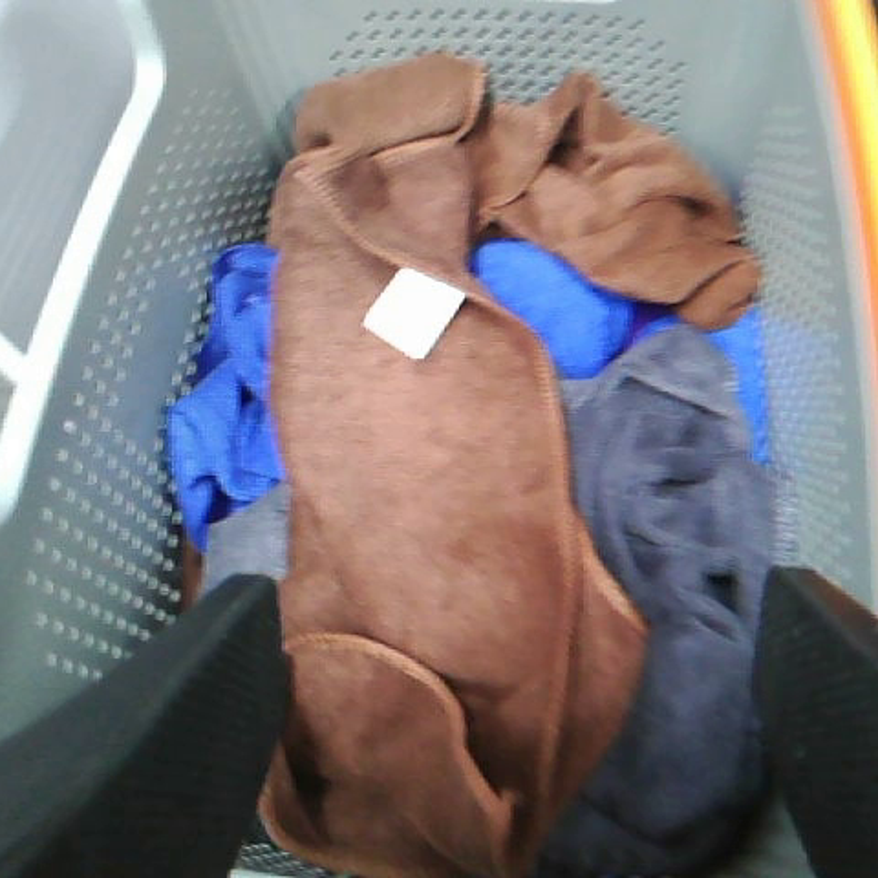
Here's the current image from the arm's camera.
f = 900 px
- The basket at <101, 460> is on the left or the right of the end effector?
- Should be left.
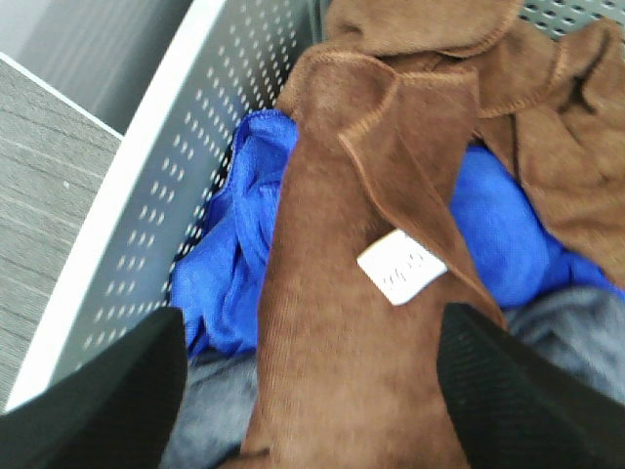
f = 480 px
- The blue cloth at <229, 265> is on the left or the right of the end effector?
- Should be left.
